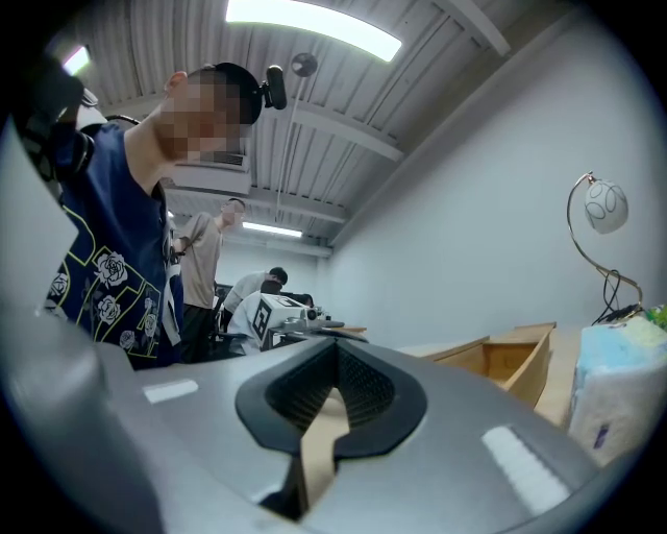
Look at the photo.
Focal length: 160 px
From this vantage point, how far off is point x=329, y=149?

approx. 202.8 cm

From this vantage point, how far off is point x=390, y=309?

approx. 181.6 cm

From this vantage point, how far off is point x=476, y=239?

approx. 97.4 cm

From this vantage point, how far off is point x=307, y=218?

approx. 377.4 cm

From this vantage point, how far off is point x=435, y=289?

approx. 129.3 cm

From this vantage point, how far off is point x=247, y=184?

approx. 240.6 cm

